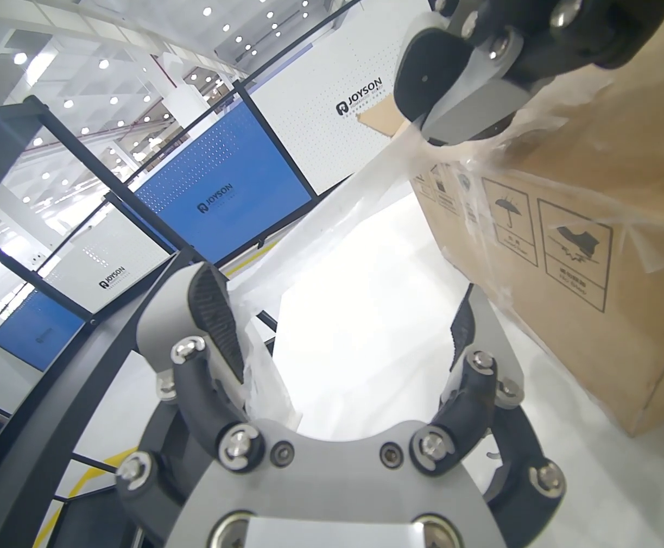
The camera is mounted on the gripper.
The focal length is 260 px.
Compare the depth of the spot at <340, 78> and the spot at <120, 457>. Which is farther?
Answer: spot at <340, 78>
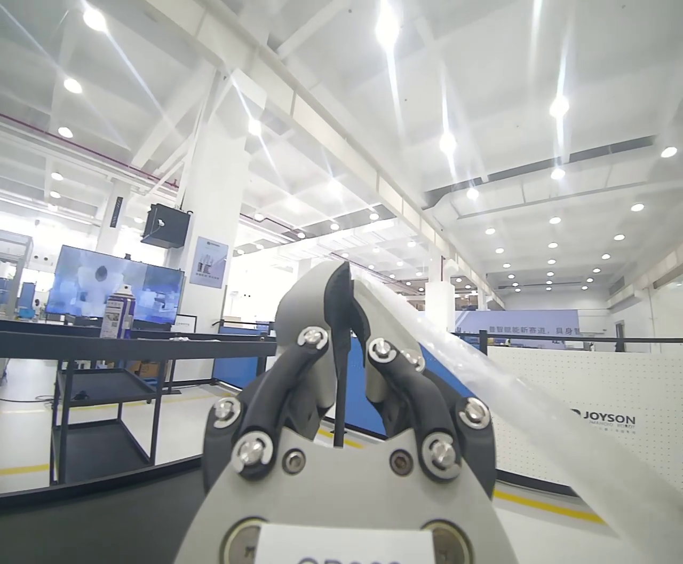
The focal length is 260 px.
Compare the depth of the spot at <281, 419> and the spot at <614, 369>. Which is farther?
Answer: spot at <614, 369>
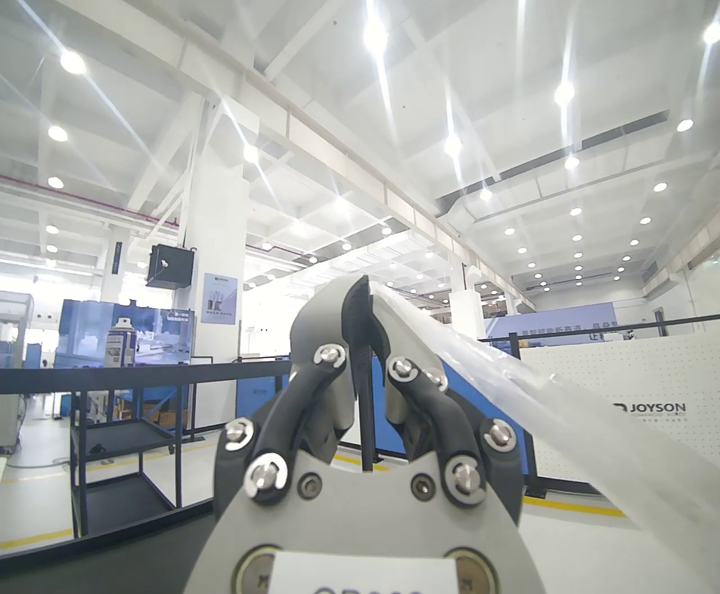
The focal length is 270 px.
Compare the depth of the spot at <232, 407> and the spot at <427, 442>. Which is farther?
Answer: spot at <232, 407>
